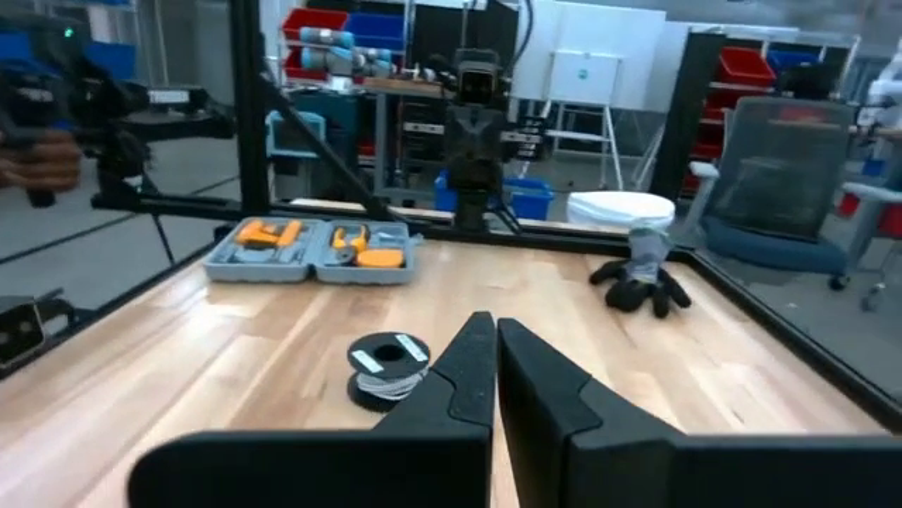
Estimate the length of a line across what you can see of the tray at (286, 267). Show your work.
Actual size ≈ 12.5 cm
Edge pixels: (214, 249), (316, 249)
Apparent size = 316 - 214 = 102 px
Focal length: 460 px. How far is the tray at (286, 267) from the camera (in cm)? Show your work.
Distance = focal length * actual size / apparent size = 460 * 12.5 / 102 = 56.4 cm
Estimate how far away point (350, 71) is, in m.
2.395
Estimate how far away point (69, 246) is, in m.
2.448
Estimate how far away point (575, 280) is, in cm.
64.1
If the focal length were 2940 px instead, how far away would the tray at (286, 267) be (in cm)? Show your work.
Distance = focal length * actual size / apparent size = 2940 * 12.5 / 102 = 360.3 cm
